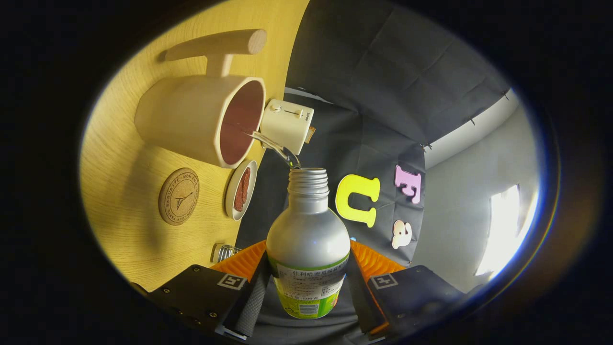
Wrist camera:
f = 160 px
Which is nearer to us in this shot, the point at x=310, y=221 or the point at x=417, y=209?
point at x=310, y=221

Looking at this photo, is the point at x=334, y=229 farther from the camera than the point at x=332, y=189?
No

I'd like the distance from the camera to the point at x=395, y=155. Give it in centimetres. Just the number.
104.4

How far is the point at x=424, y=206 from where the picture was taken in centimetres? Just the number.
105.5

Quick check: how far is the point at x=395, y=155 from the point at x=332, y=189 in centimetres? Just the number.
62.9

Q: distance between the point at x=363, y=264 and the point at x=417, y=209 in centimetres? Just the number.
125.0

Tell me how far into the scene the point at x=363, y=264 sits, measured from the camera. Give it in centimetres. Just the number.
8.9

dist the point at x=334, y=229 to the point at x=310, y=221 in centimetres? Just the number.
1.8

